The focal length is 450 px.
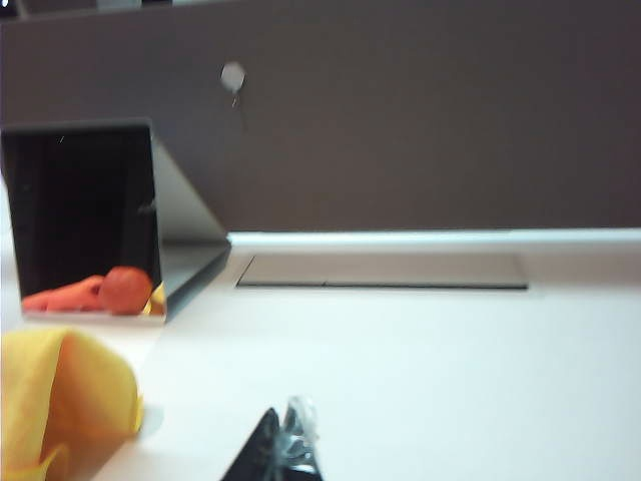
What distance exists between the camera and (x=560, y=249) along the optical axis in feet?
2.078

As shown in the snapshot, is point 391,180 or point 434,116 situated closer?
point 434,116

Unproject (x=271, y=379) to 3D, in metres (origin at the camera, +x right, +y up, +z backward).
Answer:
(-0.052, -0.135, -0.438)

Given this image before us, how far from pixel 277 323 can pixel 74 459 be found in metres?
0.228

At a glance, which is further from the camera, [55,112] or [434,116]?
[55,112]

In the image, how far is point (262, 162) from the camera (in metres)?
0.665

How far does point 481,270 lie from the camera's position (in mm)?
597

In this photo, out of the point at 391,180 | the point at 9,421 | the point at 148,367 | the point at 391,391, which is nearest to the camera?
the point at 9,421

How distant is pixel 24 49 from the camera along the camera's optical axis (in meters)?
0.636

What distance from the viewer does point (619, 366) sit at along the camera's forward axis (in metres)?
0.418

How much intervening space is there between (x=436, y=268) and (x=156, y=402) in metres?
0.375

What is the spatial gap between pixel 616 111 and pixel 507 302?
282mm

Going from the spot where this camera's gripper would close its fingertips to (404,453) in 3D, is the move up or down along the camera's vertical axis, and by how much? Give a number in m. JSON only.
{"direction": "down", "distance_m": 0.128}

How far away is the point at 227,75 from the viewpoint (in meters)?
0.613

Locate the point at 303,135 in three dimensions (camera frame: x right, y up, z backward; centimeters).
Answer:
(-3.1, 14.5, -63.8)

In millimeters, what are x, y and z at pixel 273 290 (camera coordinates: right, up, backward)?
(-68, -66, -590)

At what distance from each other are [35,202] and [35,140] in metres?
0.074

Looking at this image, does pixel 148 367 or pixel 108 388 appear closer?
pixel 108 388

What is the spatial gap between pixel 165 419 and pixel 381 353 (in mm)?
209

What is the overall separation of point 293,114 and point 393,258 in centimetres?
24.3

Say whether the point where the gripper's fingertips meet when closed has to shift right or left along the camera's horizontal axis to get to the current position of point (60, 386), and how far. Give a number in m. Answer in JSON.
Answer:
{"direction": "left", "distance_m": 0.198}

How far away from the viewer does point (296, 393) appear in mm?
419

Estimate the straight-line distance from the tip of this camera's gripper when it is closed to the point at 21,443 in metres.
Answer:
0.303

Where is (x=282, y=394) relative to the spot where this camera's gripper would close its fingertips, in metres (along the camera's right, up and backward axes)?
(-0.031, -0.105, -0.323)

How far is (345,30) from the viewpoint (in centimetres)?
57.1

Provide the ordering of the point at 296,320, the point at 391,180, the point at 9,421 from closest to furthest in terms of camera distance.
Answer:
1. the point at 9,421
2. the point at 296,320
3. the point at 391,180

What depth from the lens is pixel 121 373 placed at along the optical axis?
36.6 cm
